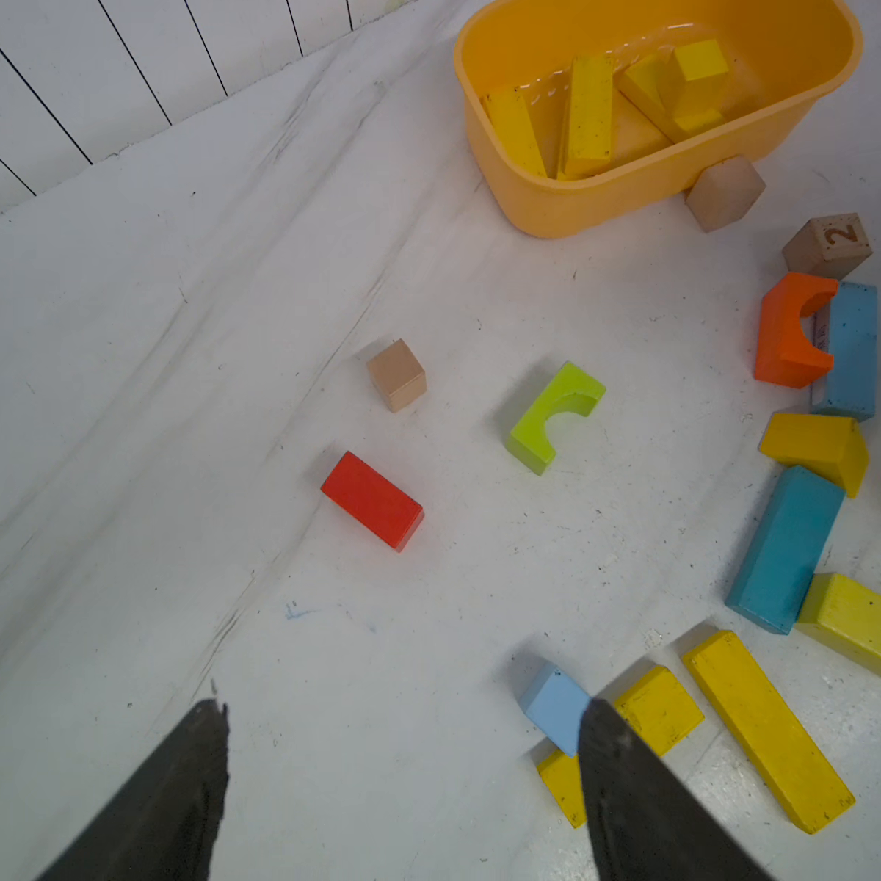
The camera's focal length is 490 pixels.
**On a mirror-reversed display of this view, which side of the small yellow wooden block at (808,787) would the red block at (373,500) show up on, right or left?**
right

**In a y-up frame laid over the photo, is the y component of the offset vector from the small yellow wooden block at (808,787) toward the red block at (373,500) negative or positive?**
positive

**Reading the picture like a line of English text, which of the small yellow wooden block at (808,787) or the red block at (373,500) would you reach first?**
the red block

